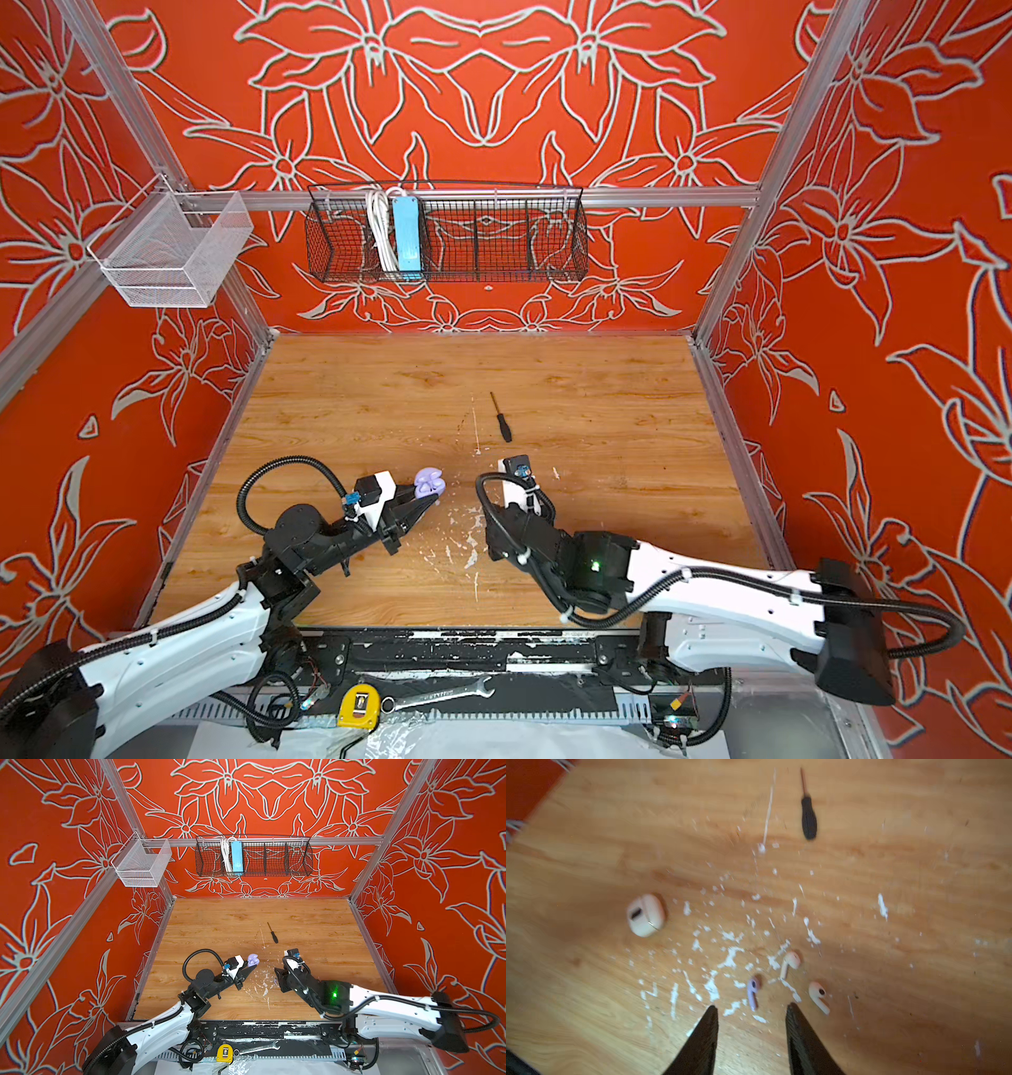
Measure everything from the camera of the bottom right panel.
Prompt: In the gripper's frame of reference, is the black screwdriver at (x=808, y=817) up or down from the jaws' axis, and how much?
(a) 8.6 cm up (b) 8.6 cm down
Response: (a) 8.6 cm up

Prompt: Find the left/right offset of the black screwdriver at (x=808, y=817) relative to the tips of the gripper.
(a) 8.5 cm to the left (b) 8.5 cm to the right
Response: (b) 8.5 cm to the right

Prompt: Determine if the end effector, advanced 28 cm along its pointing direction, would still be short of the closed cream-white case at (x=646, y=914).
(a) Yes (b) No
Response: (b) No

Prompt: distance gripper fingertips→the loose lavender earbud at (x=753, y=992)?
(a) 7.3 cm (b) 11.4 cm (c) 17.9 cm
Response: (b) 11.4 cm

